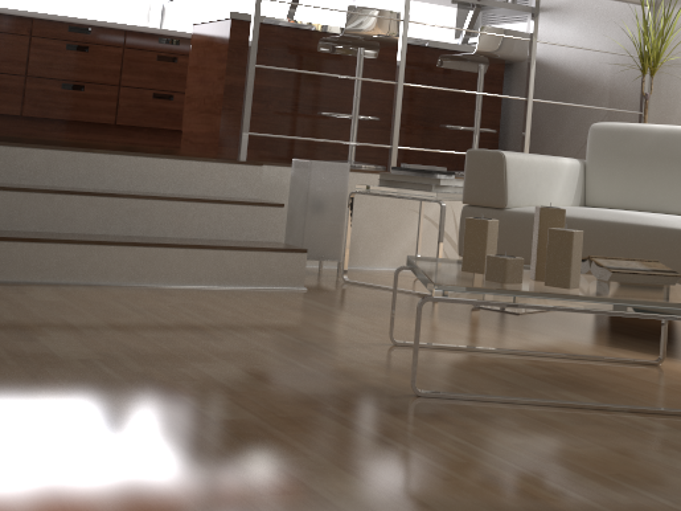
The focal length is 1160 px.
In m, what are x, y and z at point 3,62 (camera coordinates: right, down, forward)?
(-2.16, -1.23, 7.44)

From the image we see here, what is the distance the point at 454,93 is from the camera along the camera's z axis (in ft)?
23.0

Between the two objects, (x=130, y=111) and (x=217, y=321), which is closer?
(x=217, y=321)

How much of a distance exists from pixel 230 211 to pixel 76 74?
139 inches

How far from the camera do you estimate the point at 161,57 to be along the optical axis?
7.91 m

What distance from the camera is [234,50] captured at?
6.34m

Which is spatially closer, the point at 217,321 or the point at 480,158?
the point at 217,321

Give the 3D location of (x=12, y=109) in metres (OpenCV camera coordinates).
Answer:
(-2.11, -0.94, 7.51)

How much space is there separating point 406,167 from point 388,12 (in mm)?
1590

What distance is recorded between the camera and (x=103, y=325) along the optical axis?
3.29 meters

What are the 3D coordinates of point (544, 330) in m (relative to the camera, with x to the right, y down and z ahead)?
(0.67, 0.24, 3.90)

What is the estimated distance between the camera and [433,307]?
4.24m

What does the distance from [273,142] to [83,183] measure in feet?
6.91

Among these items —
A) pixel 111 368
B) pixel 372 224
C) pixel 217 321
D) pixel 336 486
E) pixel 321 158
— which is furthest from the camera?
pixel 321 158

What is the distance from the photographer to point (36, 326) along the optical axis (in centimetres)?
318

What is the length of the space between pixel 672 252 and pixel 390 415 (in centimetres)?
162

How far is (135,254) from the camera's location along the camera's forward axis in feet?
13.6

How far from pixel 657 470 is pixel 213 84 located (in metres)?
4.69

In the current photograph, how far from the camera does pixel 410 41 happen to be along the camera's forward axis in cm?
681

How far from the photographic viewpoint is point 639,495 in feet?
6.61

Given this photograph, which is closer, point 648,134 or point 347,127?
point 648,134

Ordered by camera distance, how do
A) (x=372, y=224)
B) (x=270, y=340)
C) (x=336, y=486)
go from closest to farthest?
(x=336, y=486), (x=270, y=340), (x=372, y=224)

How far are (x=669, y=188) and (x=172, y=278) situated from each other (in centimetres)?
187
